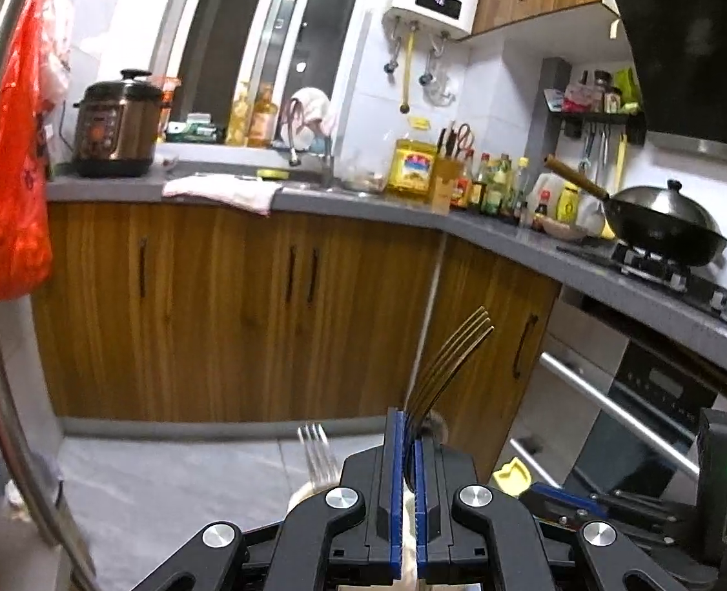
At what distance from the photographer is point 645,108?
2.903 feet

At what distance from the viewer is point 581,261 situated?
72.7cm

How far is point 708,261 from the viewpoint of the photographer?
66.7 centimetres

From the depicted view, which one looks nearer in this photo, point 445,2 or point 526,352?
point 526,352

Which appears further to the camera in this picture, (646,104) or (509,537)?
(646,104)

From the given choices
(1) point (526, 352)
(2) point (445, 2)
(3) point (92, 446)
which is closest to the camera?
(1) point (526, 352)

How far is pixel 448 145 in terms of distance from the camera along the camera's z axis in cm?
145.0

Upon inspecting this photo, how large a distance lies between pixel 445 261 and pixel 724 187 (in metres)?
0.894

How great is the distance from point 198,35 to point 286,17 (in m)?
0.377

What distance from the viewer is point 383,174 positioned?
1497mm

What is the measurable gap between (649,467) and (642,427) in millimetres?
93

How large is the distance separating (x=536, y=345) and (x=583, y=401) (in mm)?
167

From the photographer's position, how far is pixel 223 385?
110.0 centimetres

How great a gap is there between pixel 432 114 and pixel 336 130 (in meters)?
0.409

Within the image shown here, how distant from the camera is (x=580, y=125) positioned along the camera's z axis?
4.063ft

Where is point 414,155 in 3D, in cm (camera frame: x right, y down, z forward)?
(18.1, -52.4, 141.2)

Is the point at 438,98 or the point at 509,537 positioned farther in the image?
the point at 438,98

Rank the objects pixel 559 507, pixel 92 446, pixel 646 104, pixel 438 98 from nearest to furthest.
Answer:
1. pixel 559 507
2. pixel 646 104
3. pixel 92 446
4. pixel 438 98

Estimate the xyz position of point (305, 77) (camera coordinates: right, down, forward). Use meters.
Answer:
(-0.270, -0.934, 1.521)

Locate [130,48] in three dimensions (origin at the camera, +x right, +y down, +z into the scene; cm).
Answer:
(-83.4, -85.8, 100.3)

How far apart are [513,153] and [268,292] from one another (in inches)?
43.14

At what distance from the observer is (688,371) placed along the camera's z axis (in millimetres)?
443

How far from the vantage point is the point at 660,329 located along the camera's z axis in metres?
0.473
